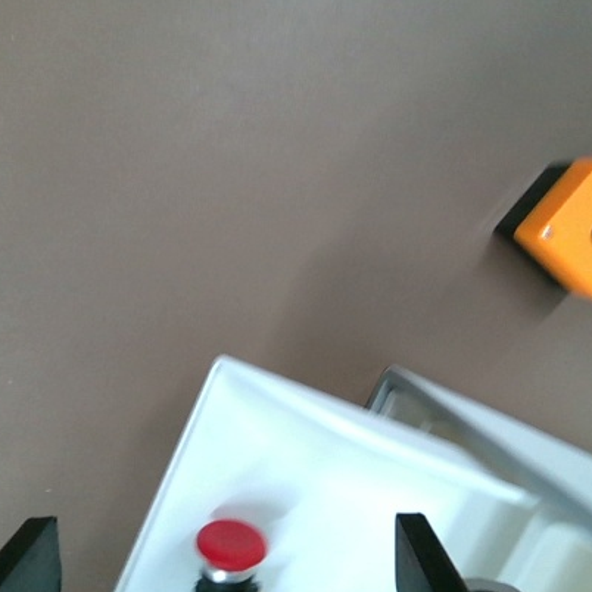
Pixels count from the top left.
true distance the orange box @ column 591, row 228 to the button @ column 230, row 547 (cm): 32.8
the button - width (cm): 3.7
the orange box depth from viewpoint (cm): 40.3
